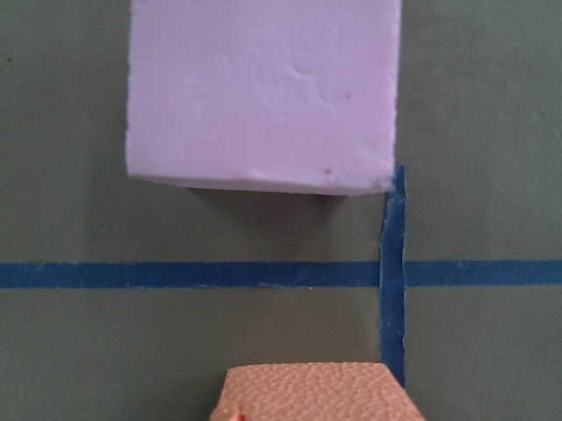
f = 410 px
(1) How far into the scene is the point at (482, 270), counting from the camera?
(A) 250 mm
(B) 156 mm
Solution: B
(2) Please determine how far apart the point at (416, 186) and the point at (75, 57) are.
(A) 627 mm
(B) 1338 mm
(C) 138 mm
(D) 294 mm
Solution: C
(3) So how far away from us is the point at (445, 139) in this picture?
(A) 74 mm
(B) 690 mm
(C) 327 mm
(D) 155 mm
Solution: D
